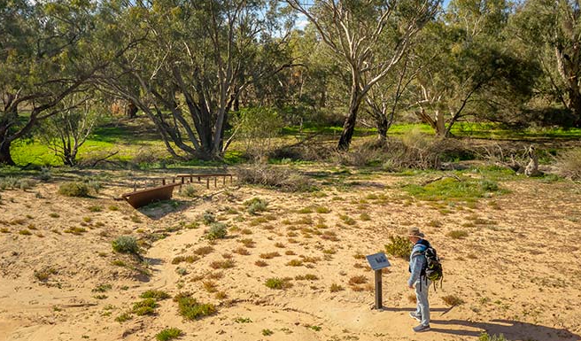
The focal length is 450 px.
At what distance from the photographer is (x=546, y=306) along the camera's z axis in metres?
8.52

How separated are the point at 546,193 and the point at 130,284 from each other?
15.4 m

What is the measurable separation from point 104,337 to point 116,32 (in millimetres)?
21790

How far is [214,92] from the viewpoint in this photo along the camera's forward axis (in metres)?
36.4

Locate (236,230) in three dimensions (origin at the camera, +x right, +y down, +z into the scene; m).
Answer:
(-1.67, 1.85, 13.97)

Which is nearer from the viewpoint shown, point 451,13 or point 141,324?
point 141,324

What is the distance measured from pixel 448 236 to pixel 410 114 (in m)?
28.0

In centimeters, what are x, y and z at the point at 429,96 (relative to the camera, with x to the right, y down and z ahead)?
(1104, -589, 3554)

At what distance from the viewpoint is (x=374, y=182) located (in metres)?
21.7

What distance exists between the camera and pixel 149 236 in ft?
45.2

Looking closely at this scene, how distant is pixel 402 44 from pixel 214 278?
23.6 m

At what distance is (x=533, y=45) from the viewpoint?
3572 cm

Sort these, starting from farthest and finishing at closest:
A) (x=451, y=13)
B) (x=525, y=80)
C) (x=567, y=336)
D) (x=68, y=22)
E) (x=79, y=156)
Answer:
(x=451, y=13)
(x=79, y=156)
(x=525, y=80)
(x=68, y=22)
(x=567, y=336)

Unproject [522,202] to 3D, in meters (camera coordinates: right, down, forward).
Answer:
(8.43, 1.16, 16.25)

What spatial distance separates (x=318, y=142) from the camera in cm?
3458

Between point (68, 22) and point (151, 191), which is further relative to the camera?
point (68, 22)

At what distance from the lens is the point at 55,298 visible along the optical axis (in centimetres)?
950

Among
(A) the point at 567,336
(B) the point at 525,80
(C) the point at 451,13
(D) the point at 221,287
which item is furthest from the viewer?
(C) the point at 451,13

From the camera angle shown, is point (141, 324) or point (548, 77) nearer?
point (141, 324)

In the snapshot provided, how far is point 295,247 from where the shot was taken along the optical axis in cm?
1239

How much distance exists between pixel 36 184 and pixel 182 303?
1258 cm

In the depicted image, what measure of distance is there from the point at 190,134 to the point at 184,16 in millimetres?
7873

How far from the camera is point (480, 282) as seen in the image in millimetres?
9681
